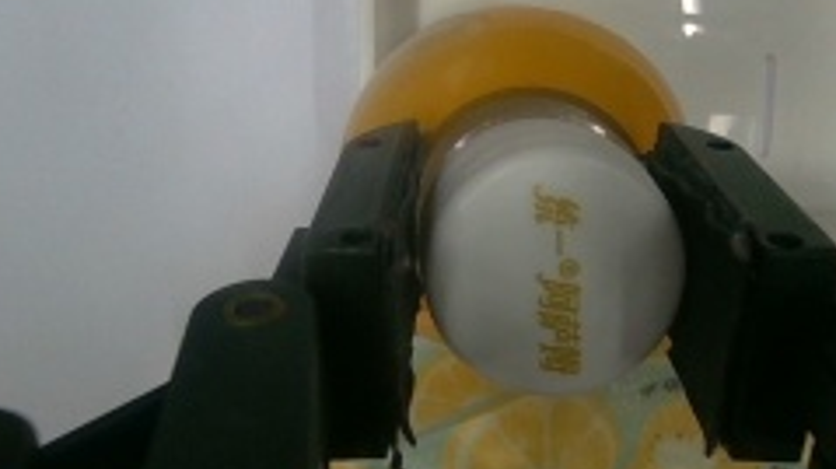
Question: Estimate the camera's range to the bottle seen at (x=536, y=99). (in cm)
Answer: Somewhere near 11.6 cm.

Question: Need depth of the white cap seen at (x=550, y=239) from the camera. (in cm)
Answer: 8.9 cm.

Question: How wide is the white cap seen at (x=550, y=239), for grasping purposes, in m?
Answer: Probably around 0.030 m.

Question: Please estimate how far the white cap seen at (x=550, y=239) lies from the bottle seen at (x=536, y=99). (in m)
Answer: roughly 0.033 m

